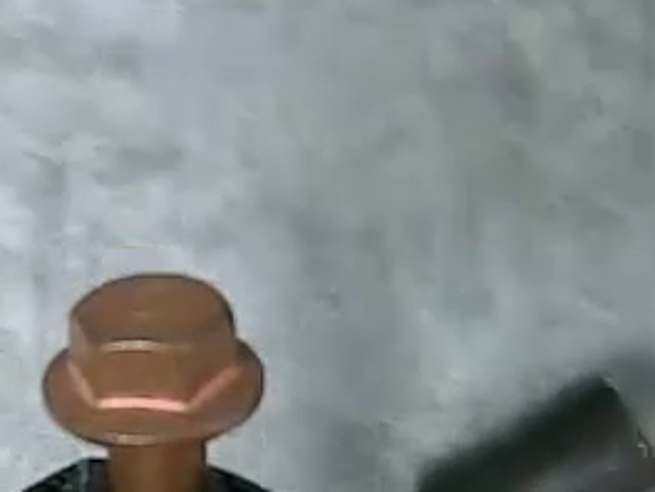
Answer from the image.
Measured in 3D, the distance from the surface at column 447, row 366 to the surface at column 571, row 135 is 3.7 cm.
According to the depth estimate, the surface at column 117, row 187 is 14.3 cm from the camera.
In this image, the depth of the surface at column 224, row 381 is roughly 10.9 cm.
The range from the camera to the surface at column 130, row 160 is 14.2 cm.
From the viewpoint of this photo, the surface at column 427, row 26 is 14.0 cm away.
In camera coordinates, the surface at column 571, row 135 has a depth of 14.8 cm.
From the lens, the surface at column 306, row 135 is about 14.4 cm away.
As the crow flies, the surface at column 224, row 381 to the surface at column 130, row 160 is 4.3 cm.
